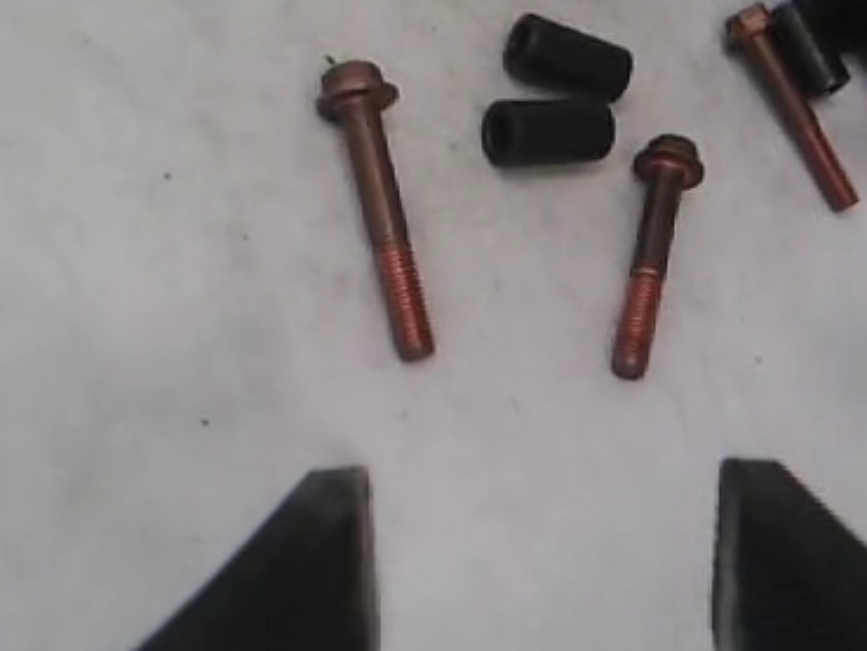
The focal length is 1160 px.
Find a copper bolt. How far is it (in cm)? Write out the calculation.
Location: (353, 90)
Opposite edges: (345, 61), (431, 327)
Size in the image = sqrt((431 - 345)**2 + (327 - 61)**2) = 280 px
True size ~ 6.7 cm
Distance from the camera = focal length * true size / size in the image = 1160 * 6.7 / 280 = 27.8 cm
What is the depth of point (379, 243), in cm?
26.9
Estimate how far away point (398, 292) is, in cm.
26.6
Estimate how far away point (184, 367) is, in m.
0.240
